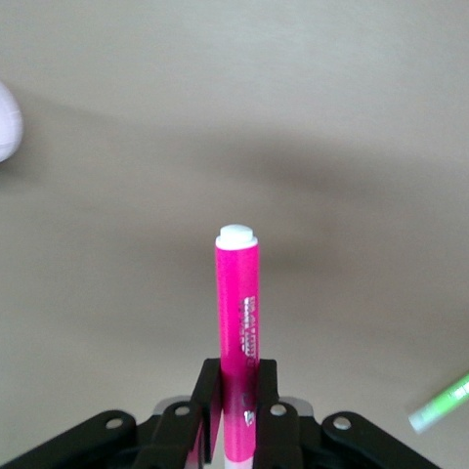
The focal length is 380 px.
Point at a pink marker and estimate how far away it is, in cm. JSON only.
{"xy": [236, 249], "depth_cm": 12.6}
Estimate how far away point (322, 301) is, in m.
0.371
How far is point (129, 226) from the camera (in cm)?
35.7
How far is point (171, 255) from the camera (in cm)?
36.5
